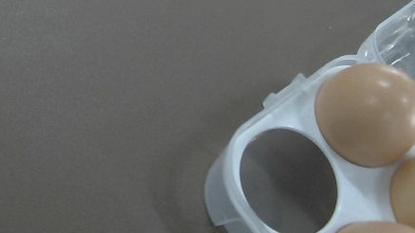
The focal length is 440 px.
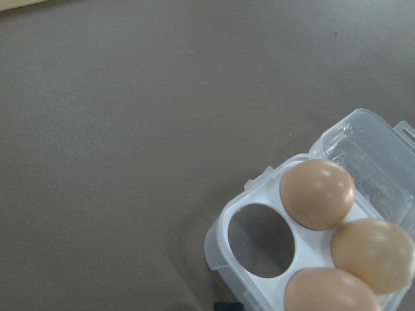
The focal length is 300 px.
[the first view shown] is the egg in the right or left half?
right
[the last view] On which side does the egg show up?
right
